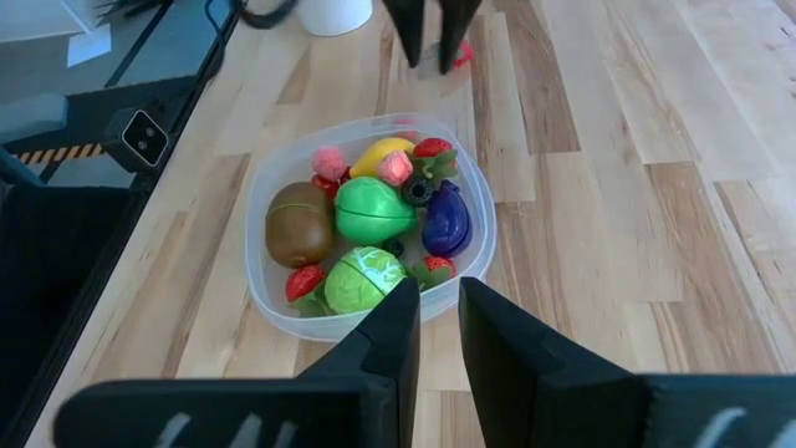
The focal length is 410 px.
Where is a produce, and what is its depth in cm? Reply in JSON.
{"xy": [374, 208], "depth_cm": 28.1}
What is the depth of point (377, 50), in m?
0.47
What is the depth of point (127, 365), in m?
0.30
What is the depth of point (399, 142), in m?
0.31
